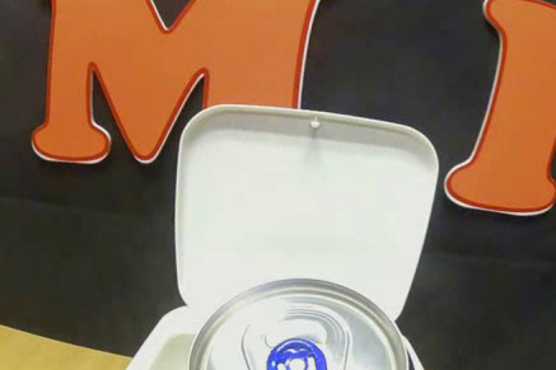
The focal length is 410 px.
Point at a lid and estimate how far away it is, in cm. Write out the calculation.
Position in the image: (303, 182)
Endpoints: (176, 204), (427, 217)
Apparent size = sqrt((427 - 176)^2 + (217 - 204)^2) = 251 px
Physical size: about 18.8 cm
Distance from the camera = focal length * physical size / apparent size = 410 * 18.8 / 251 = 30.7 cm
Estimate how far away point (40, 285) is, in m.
0.573
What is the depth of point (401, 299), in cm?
31.9
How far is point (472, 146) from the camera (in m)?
0.415
